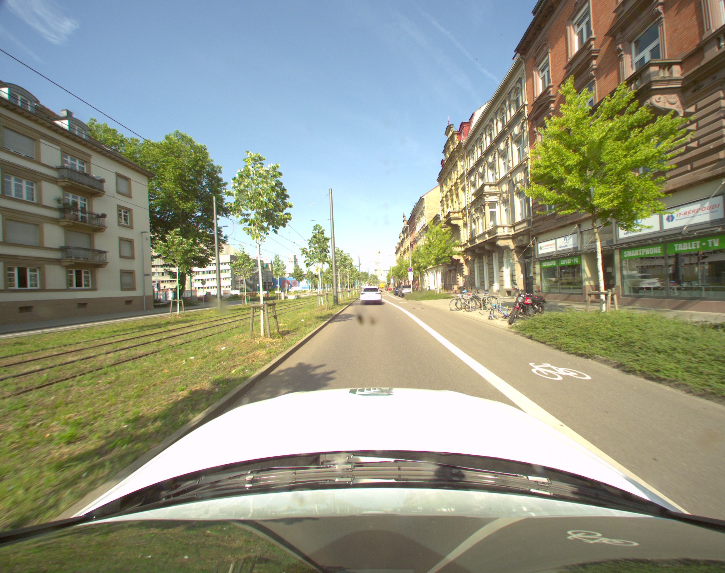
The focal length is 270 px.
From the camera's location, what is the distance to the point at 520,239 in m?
19.5

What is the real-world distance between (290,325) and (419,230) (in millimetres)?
54408

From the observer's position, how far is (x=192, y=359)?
6.45 m

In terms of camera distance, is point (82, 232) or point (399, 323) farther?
point (82, 232)

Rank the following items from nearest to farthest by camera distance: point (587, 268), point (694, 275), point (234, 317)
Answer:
point (694, 275) < point (587, 268) < point (234, 317)

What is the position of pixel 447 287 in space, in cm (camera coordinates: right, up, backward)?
(1181, -34, -3991)

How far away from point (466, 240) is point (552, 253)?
38.7ft

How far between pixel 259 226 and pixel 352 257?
101 feet

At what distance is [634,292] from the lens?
11886 mm

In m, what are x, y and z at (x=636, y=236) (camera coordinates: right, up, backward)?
(10.99, 1.96, -11.11)

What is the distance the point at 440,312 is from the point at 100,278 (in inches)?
1177

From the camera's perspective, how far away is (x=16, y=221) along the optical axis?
18944 millimetres

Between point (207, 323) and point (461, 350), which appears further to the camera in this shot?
point (207, 323)

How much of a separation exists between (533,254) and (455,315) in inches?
366

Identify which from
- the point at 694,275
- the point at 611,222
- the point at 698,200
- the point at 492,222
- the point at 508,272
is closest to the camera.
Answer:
the point at 611,222

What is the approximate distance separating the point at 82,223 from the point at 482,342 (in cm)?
3154

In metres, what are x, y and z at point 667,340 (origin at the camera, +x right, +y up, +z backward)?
(5.12, -0.94, -4.63)

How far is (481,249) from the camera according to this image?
986 inches

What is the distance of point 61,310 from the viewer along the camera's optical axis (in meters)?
21.5

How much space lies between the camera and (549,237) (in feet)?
54.7

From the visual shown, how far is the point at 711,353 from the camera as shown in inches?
158

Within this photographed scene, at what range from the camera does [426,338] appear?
25.6 feet
